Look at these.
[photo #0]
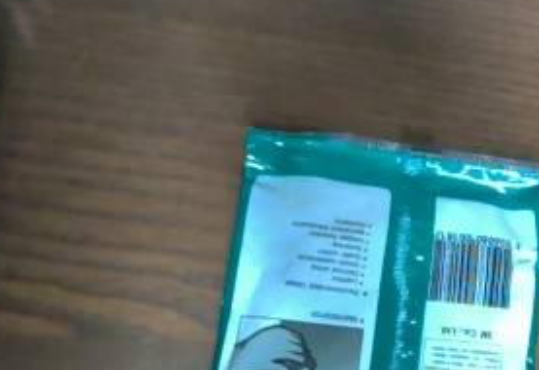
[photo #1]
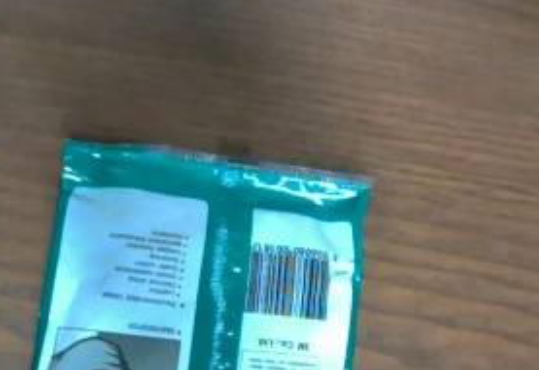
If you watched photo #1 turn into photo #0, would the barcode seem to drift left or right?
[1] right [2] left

[1] right

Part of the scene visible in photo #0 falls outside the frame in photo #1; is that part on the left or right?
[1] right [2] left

[2] left

